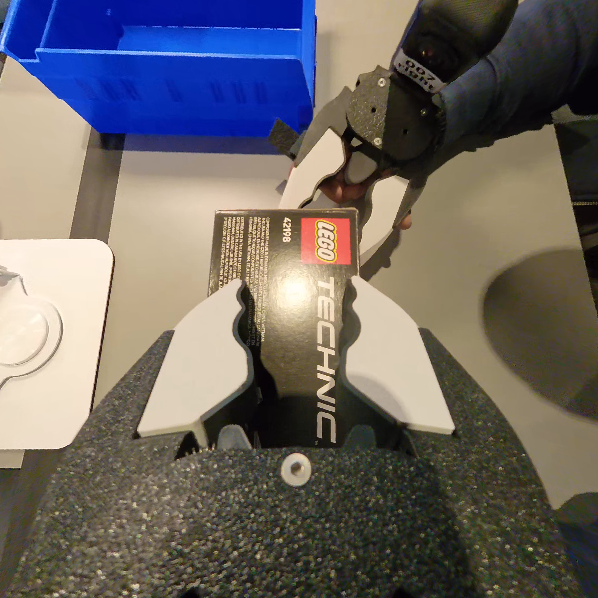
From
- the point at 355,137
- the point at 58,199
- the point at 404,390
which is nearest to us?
the point at 404,390

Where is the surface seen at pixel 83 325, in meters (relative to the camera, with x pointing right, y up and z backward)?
(-0.240, -0.029, -0.279)

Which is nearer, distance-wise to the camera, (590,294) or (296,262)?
(296,262)

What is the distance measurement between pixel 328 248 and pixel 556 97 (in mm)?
370

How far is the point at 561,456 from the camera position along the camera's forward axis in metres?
0.25

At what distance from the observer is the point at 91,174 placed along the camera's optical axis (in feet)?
1.06

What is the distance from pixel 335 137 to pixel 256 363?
185 mm

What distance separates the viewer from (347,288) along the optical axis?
0.12 meters

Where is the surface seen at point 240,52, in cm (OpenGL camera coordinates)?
(-8.3, 35.4, -36.1)

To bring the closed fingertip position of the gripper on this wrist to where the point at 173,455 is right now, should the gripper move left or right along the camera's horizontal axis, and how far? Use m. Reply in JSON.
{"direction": "left", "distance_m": 0.027}

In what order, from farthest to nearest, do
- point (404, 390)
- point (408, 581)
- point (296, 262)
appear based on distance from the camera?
point (296, 262) > point (404, 390) > point (408, 581)

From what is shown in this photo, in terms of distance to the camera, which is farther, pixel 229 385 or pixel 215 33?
pixel 215 33

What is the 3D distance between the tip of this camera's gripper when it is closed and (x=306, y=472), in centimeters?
10.4

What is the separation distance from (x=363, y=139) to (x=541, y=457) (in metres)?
0.35

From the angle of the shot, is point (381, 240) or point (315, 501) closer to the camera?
point (315, 501)

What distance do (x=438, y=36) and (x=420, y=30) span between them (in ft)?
0.04

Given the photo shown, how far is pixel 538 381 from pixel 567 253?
0.16m

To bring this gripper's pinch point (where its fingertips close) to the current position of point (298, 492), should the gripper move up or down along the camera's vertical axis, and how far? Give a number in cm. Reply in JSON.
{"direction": "down", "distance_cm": 4.6}

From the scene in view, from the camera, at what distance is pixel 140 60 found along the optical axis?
9.28 inches

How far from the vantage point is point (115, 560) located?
39 millimetres

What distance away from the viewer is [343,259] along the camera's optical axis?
0.485 ft

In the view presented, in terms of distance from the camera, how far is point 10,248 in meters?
0.30

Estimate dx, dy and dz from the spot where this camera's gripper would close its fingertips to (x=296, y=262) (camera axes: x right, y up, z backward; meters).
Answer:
(-0.001, 0.012, -0.003)

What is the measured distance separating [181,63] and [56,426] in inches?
14.96

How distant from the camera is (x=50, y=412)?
260mm

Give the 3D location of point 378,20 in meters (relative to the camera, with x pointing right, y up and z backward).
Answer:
(0.119, 0.414, -0.373)

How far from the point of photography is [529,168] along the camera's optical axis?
321mm
